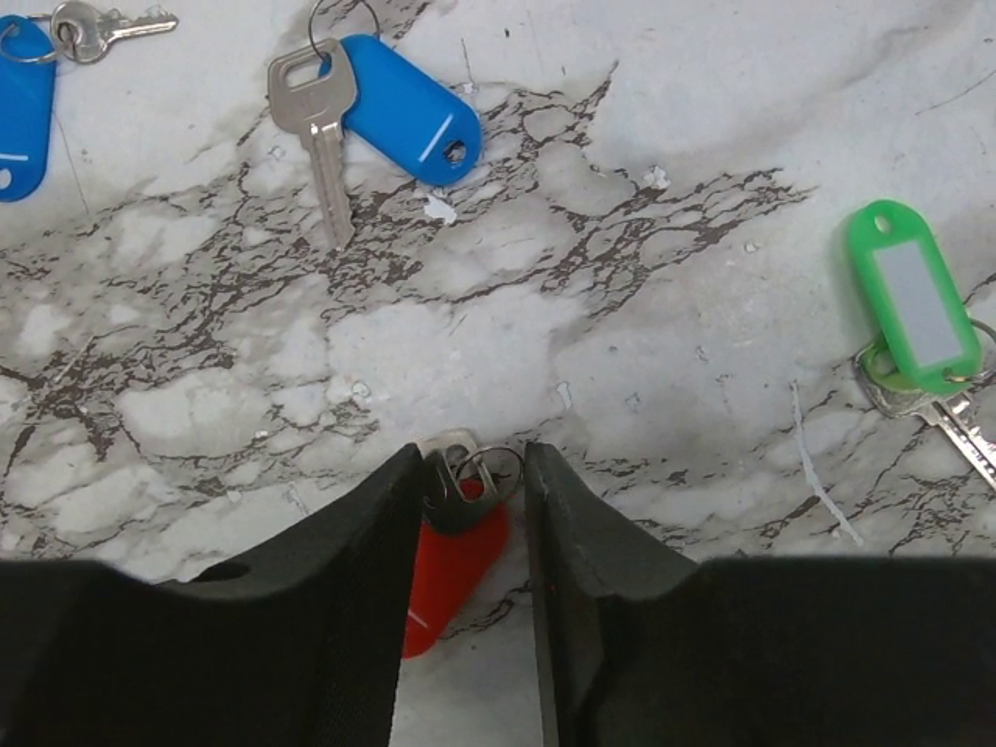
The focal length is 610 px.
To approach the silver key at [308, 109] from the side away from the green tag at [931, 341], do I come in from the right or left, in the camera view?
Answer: left
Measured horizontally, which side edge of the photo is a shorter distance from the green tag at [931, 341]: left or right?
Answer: right
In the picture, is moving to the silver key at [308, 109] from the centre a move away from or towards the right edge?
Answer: away from
